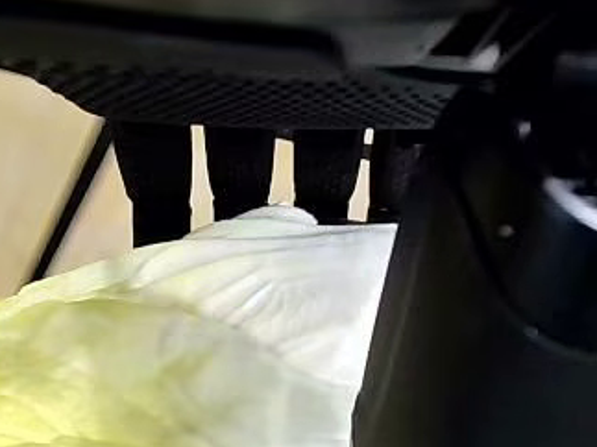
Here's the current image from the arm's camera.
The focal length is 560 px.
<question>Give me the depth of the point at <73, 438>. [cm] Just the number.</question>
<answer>11.1</answer>
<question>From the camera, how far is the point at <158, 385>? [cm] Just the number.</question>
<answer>11.0</answer>
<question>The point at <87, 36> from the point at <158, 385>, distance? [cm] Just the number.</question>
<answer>7.1</answer>
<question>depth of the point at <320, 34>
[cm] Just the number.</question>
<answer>5.9</answer>
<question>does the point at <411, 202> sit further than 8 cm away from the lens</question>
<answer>No</answer>
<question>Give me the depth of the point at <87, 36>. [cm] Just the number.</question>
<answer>6.2</answer>
